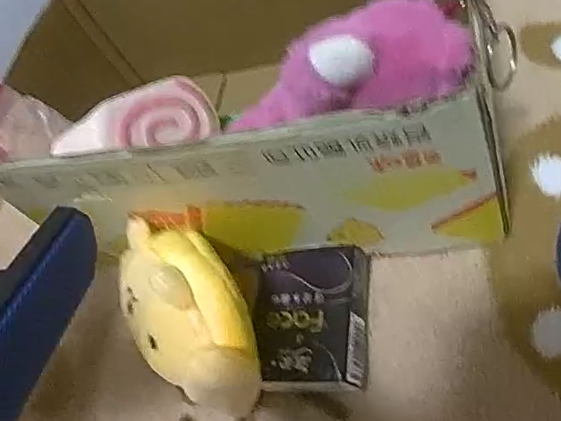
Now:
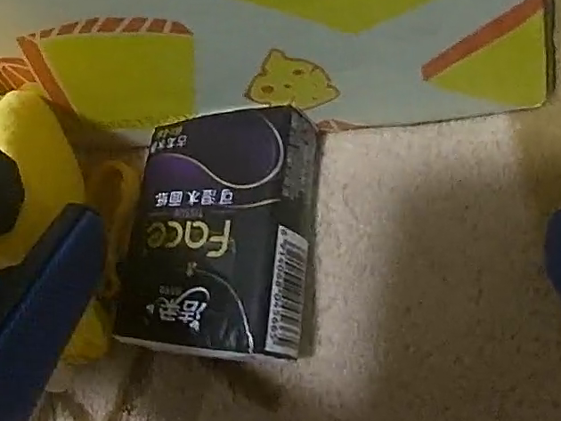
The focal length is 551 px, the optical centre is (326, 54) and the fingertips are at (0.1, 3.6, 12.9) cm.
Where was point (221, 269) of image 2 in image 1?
[318, 338]
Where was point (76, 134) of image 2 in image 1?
[224, 259]
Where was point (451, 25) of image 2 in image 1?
[447, 207]
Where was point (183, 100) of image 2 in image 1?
[290, 240]
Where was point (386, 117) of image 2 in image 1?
[409, 249]
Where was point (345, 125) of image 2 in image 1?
[384, 253]
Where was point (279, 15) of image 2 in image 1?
[356, 203]
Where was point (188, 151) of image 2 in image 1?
[291, 270]
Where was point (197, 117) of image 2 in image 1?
[295, 249]
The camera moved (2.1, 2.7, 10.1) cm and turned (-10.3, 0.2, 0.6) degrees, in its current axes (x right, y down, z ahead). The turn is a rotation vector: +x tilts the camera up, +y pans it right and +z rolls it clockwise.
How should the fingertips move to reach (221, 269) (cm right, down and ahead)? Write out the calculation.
Match in image 1: (318, 338)
Lens distortion: significant, but it mostly cancels in the depth
Corrected for the turn = (318, 338) rotated by (10.3, -0.2, -0.6) degrees = (319, 222)
Parallax in x = 319 - 221 = 98 px
Pixels from centre = 319 - 326 = -7 px
Depth = (focal length * move right - pixels from centre * move ahead) / parallax = (551 * 2.1 - (-7) * 10.1) / 98 = (1157.1 - (-70.7)) / 98 = 1227.8 / 98 = 12.5 cm
Right of the camera ~ -2.6 cm
Down from the camera ~ 5.3 cm
From the fingertips = (right, down, depth) - fingertips = (-2.6, 5.3, 12.5) - (0.1, 3.6, 12.9) = (-2.7, 1.7, -0.4) cm
Would closing now pinch that exact spot? maybe
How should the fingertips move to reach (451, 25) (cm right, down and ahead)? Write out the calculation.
Match in image 1: (447, 207)
Lens distortion: too large to triangulate
Depth by eye ~ 11.2 cm
Right of the camera = (x - centre x) * depth / focal length = (451 - 326) * 11.2 / 551 = 2.5 cm
Down from the camera = (y - centre y) * depth / focal length = (25 - 54) * 11.2 / 551 = -0.6 cm
From the fingertips = (right, down, depth) - fingertips = (2.5, -0.6, 11.2) - (0.1, 3.6, 12.9) = (2.4, -4.2, -1.7) cm
Would closing now pinch that exact spot? no
